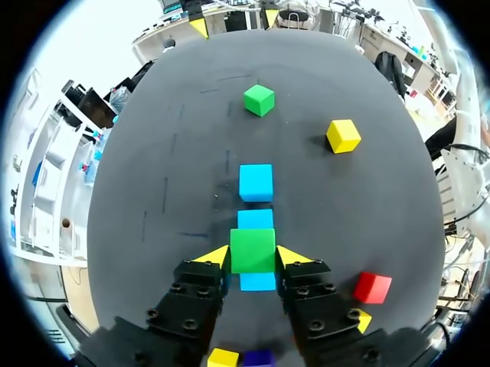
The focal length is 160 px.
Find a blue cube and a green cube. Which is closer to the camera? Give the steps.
Blue cube: pixel (256, 189), depth ≈ 14.5 cm
Green cube: pixel (253, 246), depth ≈ 9.6 cm
Compare the depths: 9.6 < 14.5
Closer to the camera: green cube
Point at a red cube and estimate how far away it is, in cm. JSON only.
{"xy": [373, 286], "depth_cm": 10.2}
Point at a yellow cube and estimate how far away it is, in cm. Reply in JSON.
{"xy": [342, 134], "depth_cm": 15.5}
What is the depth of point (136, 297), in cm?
14.1
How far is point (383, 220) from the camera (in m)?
0.148
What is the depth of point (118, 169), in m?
0.210
